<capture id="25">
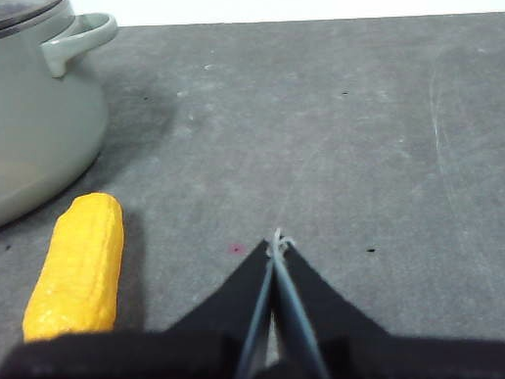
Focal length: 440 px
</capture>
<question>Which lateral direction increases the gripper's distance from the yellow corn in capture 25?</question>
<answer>right</answer>
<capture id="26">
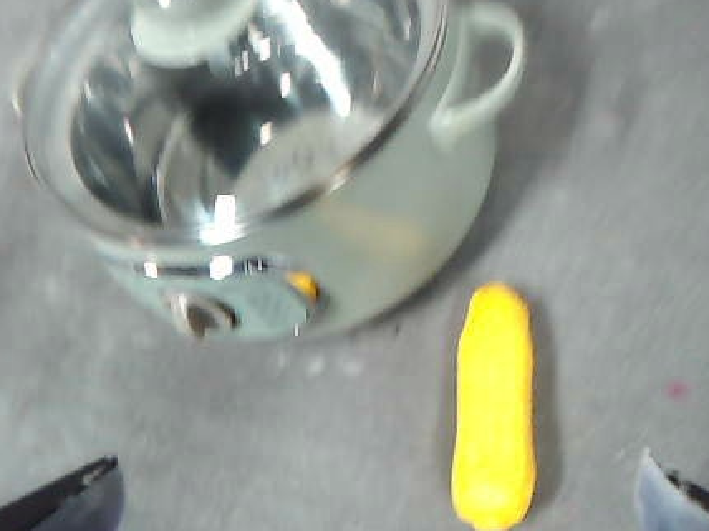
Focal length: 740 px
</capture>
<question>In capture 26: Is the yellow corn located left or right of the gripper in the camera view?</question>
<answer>right</answer>
